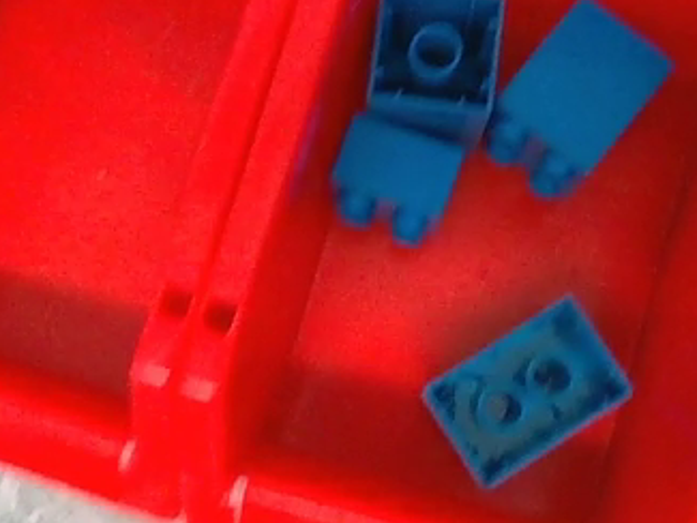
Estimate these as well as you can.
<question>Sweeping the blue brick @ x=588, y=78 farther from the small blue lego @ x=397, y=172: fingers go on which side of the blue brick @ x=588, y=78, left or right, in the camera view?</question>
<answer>Left.</answer>
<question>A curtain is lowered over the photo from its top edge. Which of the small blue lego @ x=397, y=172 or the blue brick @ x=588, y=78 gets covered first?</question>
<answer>The blue brick.</answer>
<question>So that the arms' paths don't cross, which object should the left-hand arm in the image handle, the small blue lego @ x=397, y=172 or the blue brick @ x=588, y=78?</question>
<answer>The small blue lego.</answer>
